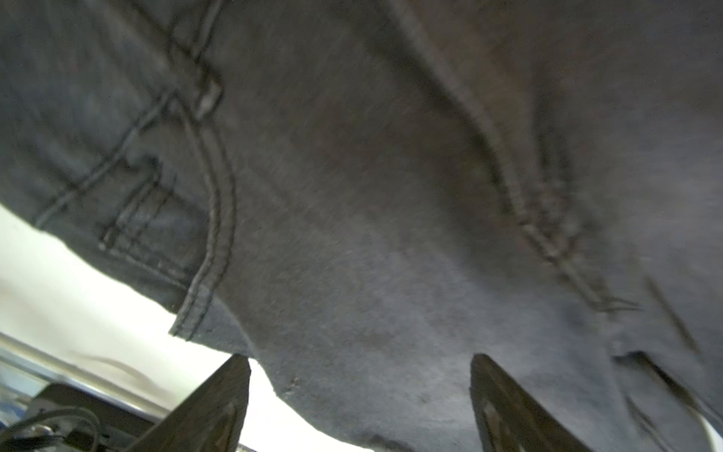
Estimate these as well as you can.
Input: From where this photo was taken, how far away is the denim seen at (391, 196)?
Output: Approx. 4.1 inches.
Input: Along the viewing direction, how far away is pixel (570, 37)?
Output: Approx. 3.5 inches.
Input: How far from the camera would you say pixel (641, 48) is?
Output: Approx. 3.4 inches.
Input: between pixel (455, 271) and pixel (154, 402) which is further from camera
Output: Pixel (154, 402).
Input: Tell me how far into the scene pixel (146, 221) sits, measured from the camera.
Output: Approx. 4.1 inches.
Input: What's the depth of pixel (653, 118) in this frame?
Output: Approx. 3.6 inches.
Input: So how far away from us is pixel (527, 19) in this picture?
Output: Approx. 3.4 inches.
